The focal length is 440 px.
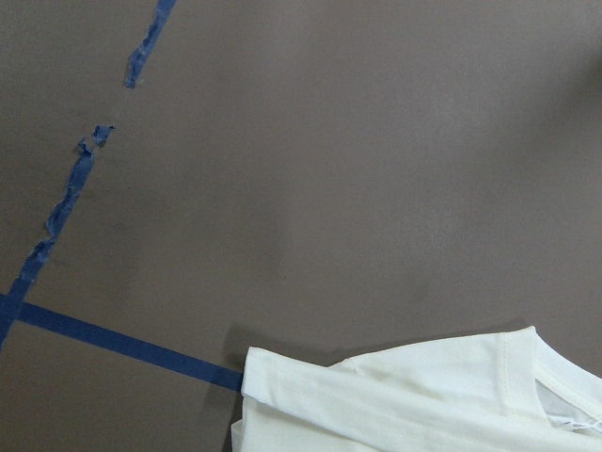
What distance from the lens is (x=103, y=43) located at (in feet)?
0.897

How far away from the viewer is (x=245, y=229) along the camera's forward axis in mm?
268

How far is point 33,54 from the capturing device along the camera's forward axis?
263mm

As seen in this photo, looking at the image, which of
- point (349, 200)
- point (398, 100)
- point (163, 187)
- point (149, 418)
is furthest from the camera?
point (398, 100)

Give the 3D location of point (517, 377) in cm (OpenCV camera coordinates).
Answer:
(14.1, 9.7, 28.5)

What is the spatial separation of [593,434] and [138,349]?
0.972 feet

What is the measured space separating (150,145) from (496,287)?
9.64 inches

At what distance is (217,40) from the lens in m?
0.291

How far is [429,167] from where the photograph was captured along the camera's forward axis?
30.7cm

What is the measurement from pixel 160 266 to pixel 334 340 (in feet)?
0.368

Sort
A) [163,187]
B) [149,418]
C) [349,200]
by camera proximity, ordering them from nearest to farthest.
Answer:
[149,418] → [163,187] → [349,200]

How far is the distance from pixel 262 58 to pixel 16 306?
0.210m

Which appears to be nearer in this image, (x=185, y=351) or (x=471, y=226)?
(x=185, y=351)

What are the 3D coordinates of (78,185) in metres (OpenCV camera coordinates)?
(-0.129, -0.025, 0.252)

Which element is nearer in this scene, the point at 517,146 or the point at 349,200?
the point at 349,200

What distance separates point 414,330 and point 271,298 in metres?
0.094

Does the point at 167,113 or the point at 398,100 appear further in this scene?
the point at 398,100

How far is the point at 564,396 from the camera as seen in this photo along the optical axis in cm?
29.1

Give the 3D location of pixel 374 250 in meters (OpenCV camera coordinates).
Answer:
(0.048, 0.015, 0.284)

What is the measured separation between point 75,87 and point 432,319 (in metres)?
0.265

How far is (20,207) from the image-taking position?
0.798 feet

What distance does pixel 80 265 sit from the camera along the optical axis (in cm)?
24.4

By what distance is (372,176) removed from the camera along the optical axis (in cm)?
29.5
